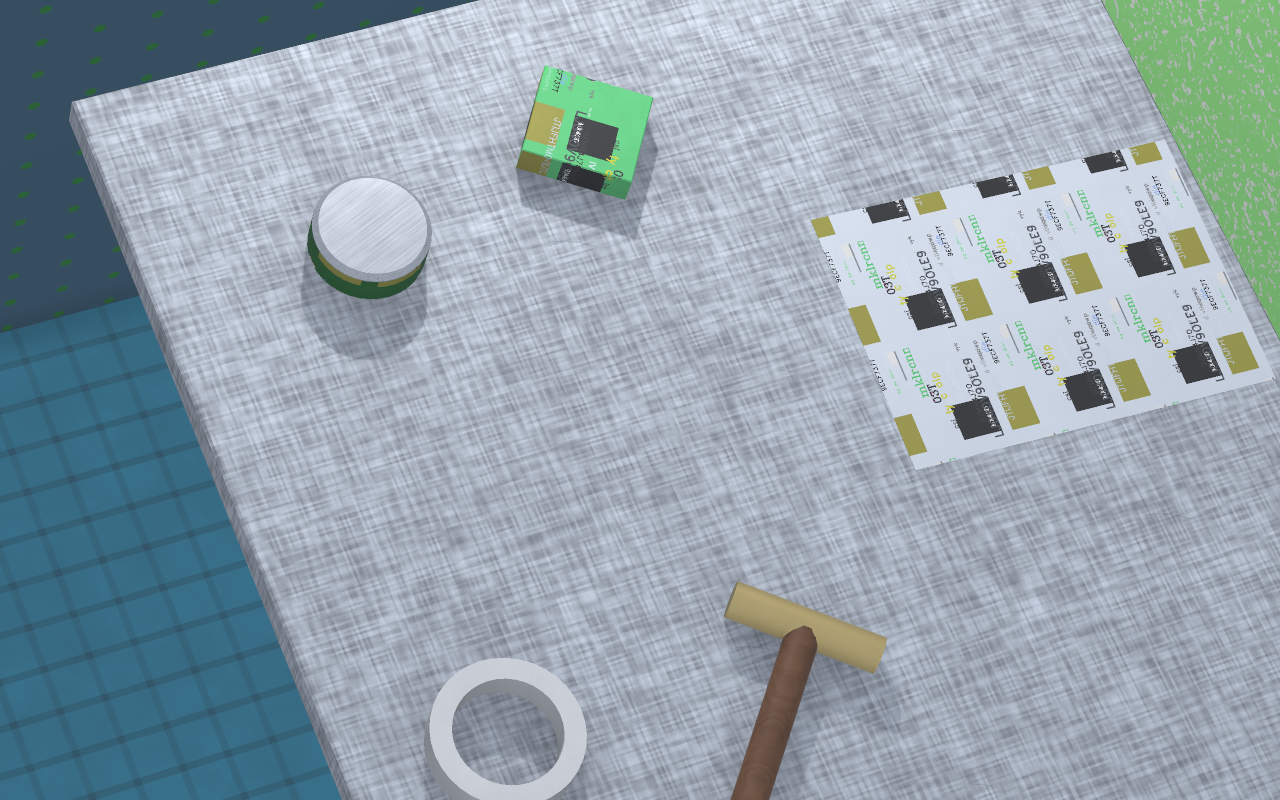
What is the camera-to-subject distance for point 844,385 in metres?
2.707

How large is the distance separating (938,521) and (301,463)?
0.453 m

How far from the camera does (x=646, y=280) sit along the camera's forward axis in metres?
2.713

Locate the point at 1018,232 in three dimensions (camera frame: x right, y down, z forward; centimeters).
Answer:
(28.0, -12.4, 279.6)

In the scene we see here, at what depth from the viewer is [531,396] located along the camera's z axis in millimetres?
2651

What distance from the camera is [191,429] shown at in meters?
3.586

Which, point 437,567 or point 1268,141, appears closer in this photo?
point 437,567

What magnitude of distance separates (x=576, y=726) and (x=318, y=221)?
16.02 inches

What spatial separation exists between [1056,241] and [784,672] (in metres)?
0.436

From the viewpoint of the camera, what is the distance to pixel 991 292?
2.768 m

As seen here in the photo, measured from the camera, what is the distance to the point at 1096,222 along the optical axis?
2.815 m

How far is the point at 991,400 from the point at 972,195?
171mm

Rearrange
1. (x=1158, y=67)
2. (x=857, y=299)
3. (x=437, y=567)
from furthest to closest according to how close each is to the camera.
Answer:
(x=1158, y=67), (x=857, y=299), (x=437, y=567)

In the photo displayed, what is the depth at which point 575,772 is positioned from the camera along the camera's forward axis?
2.503 metres

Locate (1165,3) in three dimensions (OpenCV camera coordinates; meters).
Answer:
(0.414, -0.312, 2.973)

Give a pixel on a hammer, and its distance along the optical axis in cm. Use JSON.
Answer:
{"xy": [790, 673], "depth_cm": 256.6}

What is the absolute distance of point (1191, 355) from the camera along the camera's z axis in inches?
109.39

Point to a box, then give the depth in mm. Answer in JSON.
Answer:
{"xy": [585, 132], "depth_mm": 2728}

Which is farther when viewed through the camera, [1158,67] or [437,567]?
[1158,67]
